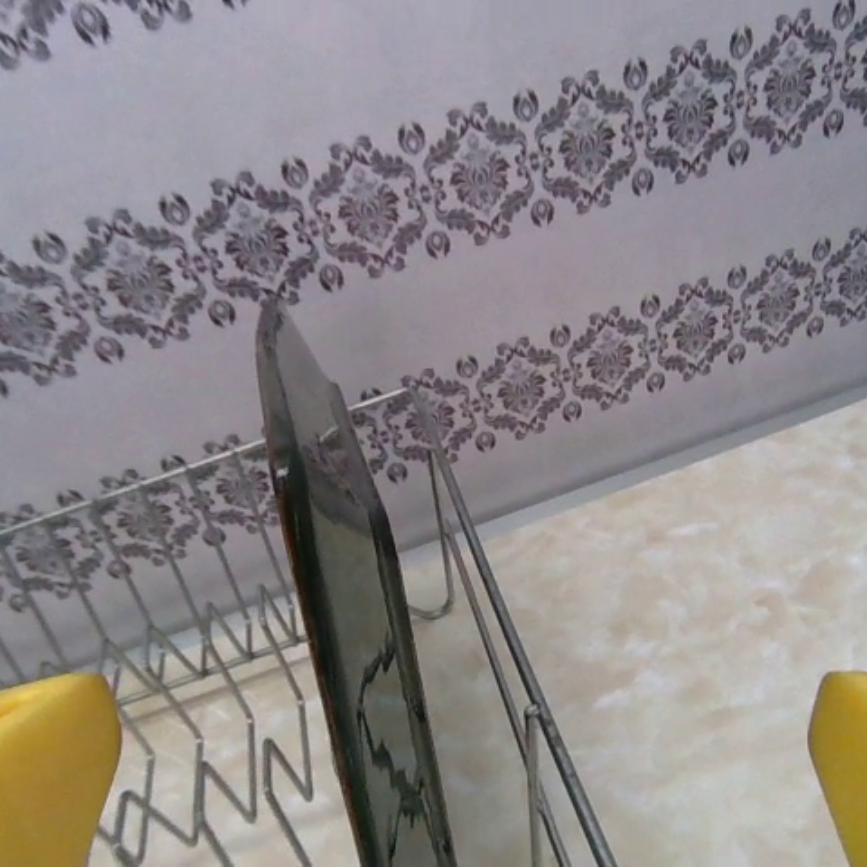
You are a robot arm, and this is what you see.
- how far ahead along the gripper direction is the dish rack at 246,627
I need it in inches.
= 10.8
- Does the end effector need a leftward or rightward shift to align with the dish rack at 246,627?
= left
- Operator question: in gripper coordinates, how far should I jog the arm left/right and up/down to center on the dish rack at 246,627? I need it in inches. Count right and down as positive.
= -5.2, 8.7
